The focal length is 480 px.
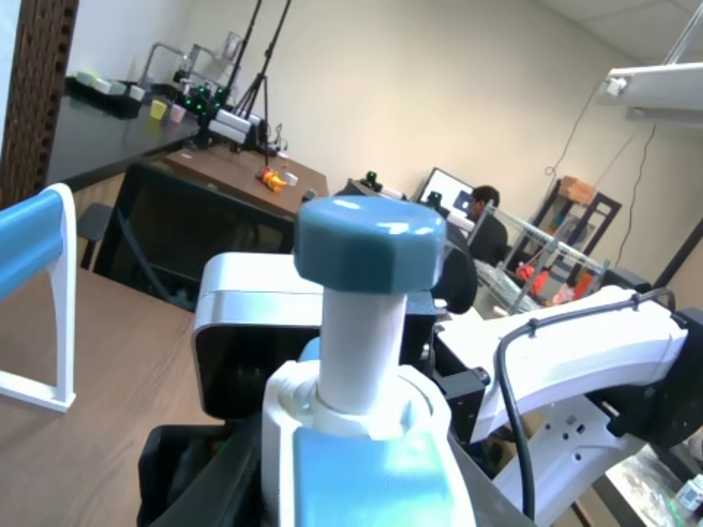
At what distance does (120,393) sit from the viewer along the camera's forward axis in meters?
0.662

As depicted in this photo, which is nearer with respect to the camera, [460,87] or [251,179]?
[251,179]

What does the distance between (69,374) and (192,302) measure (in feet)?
2.025

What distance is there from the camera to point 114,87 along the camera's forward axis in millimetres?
2846

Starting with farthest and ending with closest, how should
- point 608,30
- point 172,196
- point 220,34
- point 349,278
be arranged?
1. point 608,30
2. point 220,34
3. point 172,196
4. point 349,278

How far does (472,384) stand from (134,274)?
104.3 centimetres

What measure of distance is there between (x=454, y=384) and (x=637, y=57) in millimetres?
5913

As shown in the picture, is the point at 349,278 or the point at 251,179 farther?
the point at 251,179

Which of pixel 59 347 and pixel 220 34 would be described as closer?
pixel 59 347

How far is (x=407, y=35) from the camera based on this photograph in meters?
4.586

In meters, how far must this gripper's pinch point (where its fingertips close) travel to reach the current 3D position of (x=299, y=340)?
0.025

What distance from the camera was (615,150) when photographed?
5178mm

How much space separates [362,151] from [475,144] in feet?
3.881

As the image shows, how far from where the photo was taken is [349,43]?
4.526 metres

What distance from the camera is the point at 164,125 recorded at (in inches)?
116.82

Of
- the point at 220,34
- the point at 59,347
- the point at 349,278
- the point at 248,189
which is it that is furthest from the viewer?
the point at 220,34

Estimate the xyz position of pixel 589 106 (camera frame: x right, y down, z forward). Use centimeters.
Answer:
(245.0, -162.6, 501.8)

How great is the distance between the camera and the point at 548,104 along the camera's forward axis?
4.971 metres

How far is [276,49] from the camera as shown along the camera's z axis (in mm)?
4439

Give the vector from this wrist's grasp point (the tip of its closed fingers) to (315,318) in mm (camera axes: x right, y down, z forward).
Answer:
(-4, -23, 14)

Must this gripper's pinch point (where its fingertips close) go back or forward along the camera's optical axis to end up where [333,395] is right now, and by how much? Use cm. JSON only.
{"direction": "back", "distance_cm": 2.5}

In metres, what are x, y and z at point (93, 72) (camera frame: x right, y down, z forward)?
(-1.580, -1.167, 2.807)

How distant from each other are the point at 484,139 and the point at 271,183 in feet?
9.507

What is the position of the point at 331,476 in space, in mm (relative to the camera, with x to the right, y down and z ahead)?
(-3, 29, 64)

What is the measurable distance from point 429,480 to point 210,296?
0.232ft

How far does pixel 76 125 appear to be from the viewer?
6.726 feet

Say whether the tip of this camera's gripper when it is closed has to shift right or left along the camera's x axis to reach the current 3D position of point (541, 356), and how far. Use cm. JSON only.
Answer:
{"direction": "right", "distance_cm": 12.8}
